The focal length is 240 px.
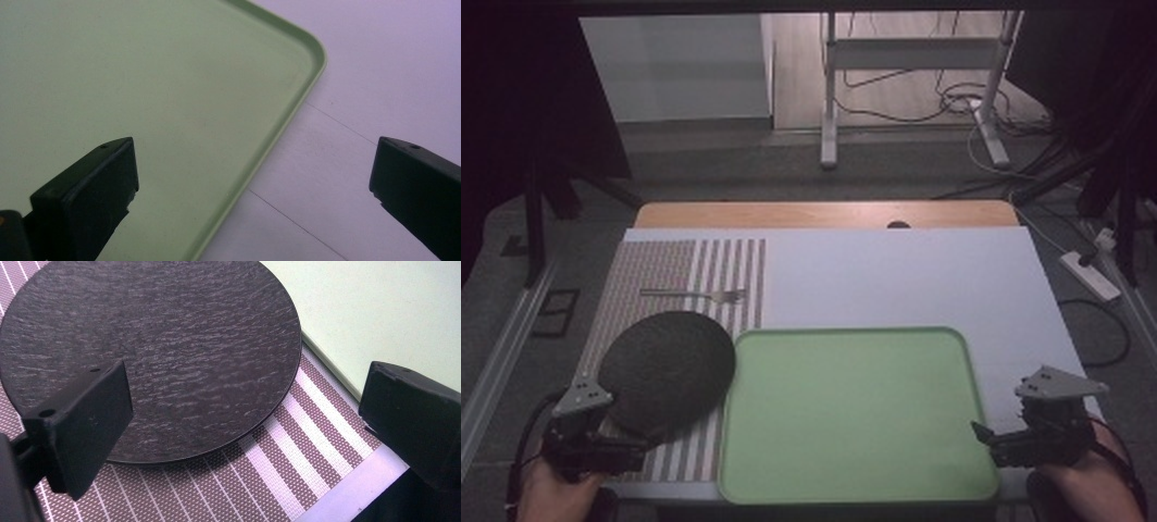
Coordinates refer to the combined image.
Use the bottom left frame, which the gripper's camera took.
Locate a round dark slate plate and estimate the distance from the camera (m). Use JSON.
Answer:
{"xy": [158, 353], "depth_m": 0.179}

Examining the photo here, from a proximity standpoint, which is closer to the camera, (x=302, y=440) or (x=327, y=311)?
(x=302, y=440)

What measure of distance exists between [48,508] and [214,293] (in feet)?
0.624

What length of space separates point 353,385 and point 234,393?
92 mm

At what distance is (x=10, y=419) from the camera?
155mm

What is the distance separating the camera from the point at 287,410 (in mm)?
177

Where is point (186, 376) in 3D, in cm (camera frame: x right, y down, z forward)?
(-3.2, -1.1, 17.1)

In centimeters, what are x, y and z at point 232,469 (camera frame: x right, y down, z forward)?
(0.2, 5.1, 15.5)

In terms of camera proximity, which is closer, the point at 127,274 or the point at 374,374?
the point at 374,374

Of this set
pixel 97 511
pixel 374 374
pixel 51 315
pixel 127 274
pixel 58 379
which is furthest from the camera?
pixel 127 274

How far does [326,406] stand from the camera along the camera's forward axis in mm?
182

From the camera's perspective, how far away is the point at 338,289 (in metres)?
0.239

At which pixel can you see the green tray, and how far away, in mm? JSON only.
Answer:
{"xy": [380, 310], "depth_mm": 232}

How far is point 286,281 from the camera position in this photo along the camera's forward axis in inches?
9.28

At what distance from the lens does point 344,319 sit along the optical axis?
0.222m

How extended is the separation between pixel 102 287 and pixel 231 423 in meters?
0.159

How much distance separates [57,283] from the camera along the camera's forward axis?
188 mm

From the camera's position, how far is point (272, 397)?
157 mm

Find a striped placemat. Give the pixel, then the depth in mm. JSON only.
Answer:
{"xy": [283, 473], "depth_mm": 156}

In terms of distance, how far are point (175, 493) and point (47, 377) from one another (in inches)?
4.56
